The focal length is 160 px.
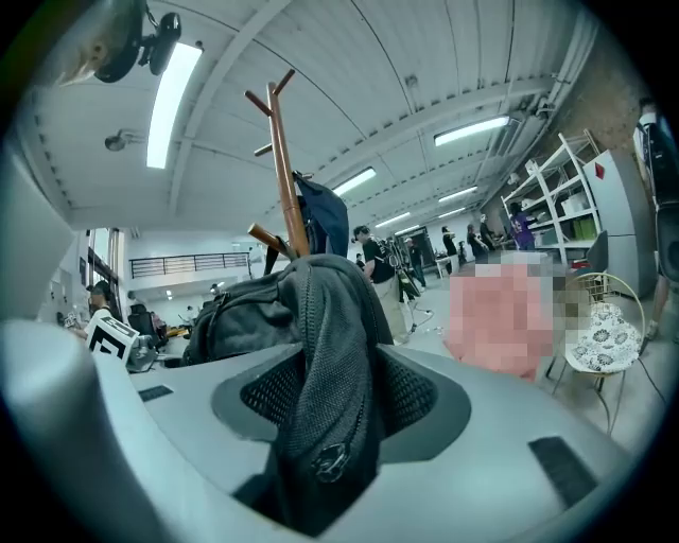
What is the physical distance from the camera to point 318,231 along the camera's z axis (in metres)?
0.28

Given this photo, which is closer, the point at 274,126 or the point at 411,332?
the point at 274,126

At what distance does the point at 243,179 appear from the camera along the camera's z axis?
2102mm

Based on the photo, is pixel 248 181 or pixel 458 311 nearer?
pixel 458 311

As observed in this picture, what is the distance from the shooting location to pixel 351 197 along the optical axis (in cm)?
370.4

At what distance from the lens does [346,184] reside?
2470 millimetres

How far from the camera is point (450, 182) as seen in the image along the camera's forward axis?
3.71m

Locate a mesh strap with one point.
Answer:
[318,361]

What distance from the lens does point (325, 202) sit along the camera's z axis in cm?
28.7

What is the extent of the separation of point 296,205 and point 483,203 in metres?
6.33

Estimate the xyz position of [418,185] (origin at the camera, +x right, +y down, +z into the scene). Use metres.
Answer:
(2.006, -2.162, 3.602)

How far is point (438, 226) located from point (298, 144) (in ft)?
15.73

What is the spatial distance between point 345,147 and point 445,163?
2393 millimetres

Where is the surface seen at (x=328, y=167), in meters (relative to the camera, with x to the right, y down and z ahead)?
(-0.200, -1.714, 2.418)

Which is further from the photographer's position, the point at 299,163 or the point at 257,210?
the point at 257,210

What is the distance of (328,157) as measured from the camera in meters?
2.22

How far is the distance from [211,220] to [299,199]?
3.75 meters

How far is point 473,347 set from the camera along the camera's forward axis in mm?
800
